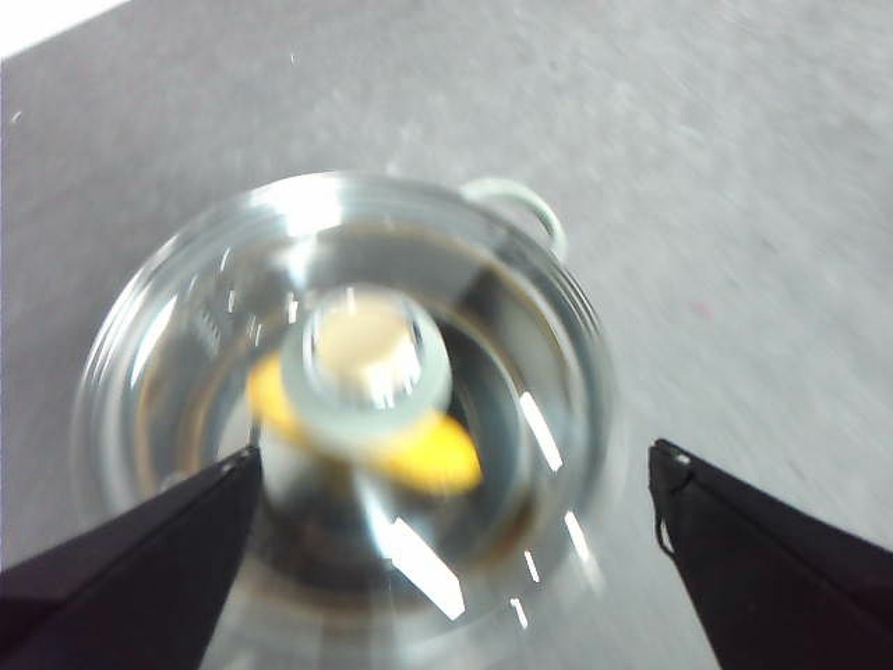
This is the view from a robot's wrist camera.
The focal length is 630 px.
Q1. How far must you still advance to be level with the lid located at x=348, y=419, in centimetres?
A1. 11.8 cm forward.

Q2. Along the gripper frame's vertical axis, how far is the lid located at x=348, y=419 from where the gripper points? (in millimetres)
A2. Move 52 mm down.

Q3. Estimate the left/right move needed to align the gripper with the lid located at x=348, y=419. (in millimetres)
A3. 45 mm left, approximately.

